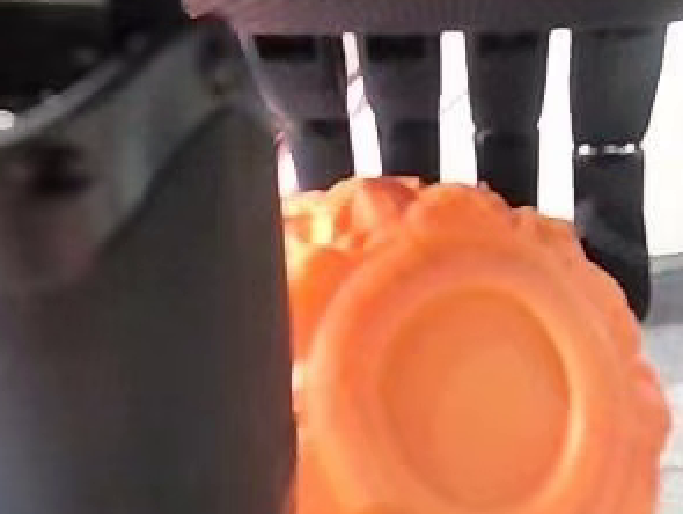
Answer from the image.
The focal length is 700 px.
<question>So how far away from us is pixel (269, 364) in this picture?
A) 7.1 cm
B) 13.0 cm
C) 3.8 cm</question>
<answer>A</answer>
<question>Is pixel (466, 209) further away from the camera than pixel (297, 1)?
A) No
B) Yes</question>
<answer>B</answer>
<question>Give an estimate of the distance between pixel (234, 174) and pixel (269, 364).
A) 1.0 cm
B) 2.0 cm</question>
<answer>B</answer>
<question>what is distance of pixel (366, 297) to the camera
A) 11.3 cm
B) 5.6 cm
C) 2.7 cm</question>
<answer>A</answer>
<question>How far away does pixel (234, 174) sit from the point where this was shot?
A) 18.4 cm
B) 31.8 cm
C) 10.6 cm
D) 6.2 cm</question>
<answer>D</answer>
